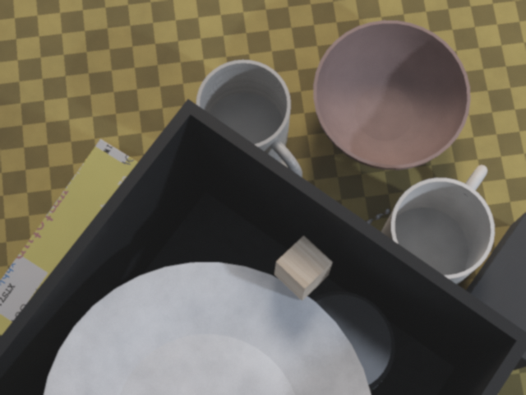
Estimate depth: the bowl at (391,95). Use inches. No need to be exact. Return JSON.
=> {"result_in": 37}
Between the block at (302,267) and the mug at (445,225), which is at greater depth? Return JSON.
=> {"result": "mug"}
depth of the spot at pixel (325,99)
Use inches. No need to be exact. Return JSON.
=> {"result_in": 36}
From the camera, how far is the spot at pixel (311,71)? Use inches. No need to be exact. Return JSON.
=> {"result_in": 38}
